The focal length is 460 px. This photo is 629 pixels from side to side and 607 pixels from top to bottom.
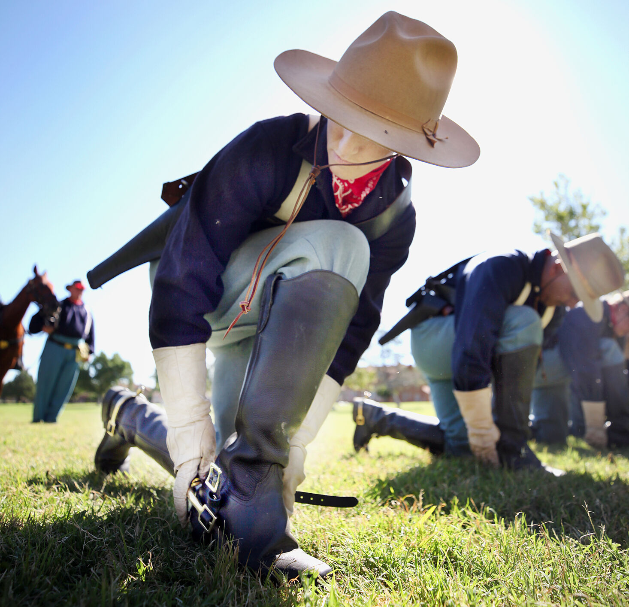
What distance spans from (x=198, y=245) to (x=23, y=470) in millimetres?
1451

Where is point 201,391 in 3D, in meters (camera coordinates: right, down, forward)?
(-0.33, 0.26, 1.33)

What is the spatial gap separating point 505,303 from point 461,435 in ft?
2.85

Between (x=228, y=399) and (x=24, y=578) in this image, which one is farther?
(x=228, y=399)

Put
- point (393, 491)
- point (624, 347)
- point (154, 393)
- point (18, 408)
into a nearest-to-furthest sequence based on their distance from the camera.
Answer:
point (393, 491) → point (624, 347) → point (18, 408) → point (154, 393)

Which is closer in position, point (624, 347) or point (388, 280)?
point (388, 280)

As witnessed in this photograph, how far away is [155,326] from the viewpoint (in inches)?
51.6

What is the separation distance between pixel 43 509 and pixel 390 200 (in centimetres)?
147

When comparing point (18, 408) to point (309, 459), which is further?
point (18, 408)

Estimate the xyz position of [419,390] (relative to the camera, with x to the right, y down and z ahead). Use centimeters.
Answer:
(947, 781, 4097)

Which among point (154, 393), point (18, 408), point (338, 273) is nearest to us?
point (338, 273)

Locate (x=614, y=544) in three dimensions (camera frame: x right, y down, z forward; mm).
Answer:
(777, 623, 1182)

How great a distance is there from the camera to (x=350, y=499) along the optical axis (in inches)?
50.7

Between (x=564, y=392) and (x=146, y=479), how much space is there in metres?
4.33

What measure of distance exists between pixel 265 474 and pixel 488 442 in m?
1.82

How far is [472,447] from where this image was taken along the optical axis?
2.59 metres

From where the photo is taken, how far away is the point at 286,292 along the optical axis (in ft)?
4.06

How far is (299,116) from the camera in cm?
157

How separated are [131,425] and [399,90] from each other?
1.47 m

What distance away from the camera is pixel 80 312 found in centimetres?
685

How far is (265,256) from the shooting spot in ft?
4.55

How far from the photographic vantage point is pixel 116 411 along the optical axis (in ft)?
5.90

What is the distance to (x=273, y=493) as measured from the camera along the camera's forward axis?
1.10 meters
